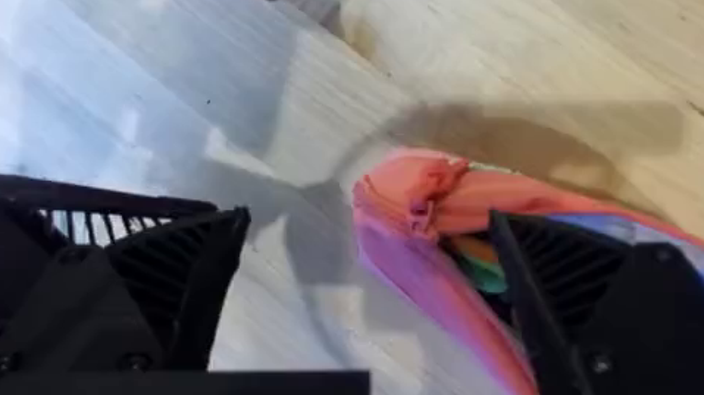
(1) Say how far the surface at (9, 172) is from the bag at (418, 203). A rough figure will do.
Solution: Somewhere around 29 cm.
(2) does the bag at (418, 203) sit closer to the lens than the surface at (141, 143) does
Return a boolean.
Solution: true
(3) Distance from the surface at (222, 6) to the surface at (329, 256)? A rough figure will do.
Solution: My estimate is 17 cm.
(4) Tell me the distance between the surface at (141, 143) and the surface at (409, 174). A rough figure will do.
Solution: My estimate is 19 cm.
